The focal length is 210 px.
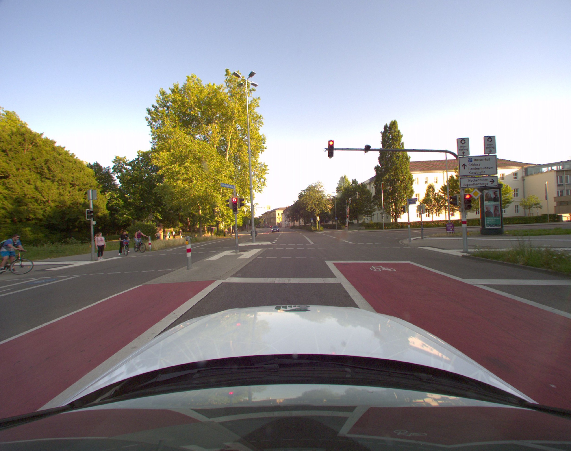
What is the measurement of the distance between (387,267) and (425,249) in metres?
7.14

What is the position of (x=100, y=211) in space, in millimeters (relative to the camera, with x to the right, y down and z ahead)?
(-27302, -1794, 30887)

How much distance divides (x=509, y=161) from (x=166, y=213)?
88830mm

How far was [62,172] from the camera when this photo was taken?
94.4 ft

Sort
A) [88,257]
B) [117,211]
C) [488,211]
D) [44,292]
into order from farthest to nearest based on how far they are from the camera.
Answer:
[117,211]
[488,211]
[88,257]
[44,292]

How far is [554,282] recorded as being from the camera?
5501 mm

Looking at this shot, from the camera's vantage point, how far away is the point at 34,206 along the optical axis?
2622 cm

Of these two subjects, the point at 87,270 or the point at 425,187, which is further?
the point at 425,187

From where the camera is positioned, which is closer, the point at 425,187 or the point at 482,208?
the point at 482,208

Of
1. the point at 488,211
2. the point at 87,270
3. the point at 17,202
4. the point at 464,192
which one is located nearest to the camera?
the point at 87,270

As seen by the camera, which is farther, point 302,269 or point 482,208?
point 482,208

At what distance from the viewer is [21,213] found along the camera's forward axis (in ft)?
81.6

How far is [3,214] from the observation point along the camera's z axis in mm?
24359

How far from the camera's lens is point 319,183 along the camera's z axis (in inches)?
1800

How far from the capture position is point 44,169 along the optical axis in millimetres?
28126

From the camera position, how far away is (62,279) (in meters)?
7.79

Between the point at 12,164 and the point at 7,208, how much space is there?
256 inches

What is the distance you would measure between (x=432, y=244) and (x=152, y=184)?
47.6 meters

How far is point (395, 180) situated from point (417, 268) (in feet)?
124

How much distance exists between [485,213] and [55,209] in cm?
4732

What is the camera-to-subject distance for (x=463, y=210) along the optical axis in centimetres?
4401

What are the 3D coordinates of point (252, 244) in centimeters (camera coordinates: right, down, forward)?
(-305, 165, 1772)

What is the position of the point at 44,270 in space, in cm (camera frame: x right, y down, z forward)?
(-1207, 223, 1054)
